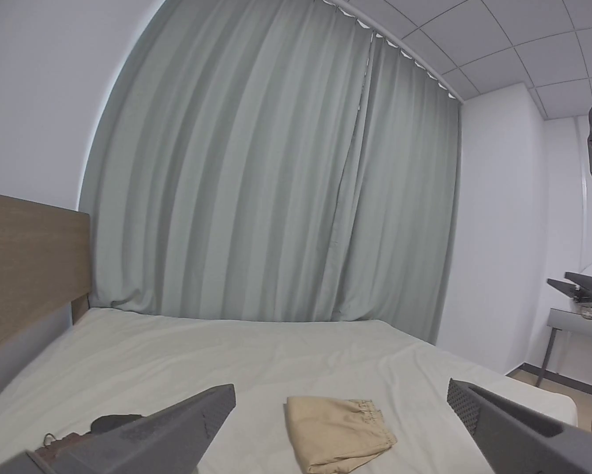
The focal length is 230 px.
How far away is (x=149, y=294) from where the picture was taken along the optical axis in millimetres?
1146

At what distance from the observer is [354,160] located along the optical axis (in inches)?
60.61

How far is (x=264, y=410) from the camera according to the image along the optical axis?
52.4cm

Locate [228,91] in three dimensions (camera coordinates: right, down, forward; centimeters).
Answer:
(-42.1, -87.3, 127.4)

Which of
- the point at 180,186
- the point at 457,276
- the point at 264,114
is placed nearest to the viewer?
the point at 180,186

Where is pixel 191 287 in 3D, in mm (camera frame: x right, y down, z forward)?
(-596, 267, 1240)

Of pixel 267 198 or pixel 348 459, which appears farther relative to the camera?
pixel 267 198

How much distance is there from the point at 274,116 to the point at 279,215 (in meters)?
0.613

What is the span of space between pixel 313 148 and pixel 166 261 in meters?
1.119

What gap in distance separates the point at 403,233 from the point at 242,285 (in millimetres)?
1309

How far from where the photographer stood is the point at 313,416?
1.563 ft

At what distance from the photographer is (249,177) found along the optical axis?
1354 millimetres

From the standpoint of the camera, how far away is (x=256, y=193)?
1.351 metres

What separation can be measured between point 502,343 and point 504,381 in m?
1.107

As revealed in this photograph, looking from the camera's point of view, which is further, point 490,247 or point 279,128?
point 490,247

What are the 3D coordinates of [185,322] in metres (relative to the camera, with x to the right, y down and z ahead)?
(-0.590, 0.426, 1.107)

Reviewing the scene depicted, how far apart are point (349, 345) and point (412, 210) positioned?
1.280 meters

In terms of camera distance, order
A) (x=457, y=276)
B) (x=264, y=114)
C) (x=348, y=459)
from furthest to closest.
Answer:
1. (x=457, y=276)
2. (x=264, y=114)
3. (x=348, y=459)

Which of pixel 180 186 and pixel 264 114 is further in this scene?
pixel 264 114

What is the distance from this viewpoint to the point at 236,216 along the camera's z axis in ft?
4.415

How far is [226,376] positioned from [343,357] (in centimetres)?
53.8

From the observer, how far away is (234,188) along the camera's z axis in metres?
1.313

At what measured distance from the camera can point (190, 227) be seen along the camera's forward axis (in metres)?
1.242
